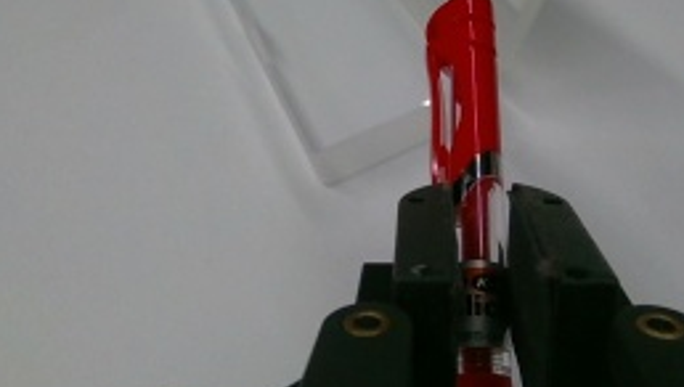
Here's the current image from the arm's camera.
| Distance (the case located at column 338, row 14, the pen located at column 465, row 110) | 17.9 cm |
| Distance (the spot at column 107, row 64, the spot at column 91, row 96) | 1.9 cm |
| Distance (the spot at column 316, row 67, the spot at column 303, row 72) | 0.6 cm |
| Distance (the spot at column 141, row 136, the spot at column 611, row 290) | 20.9 cm |
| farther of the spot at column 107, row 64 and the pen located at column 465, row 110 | the spot at column 107, row 64 |
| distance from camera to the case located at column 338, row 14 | 25.9 cm |
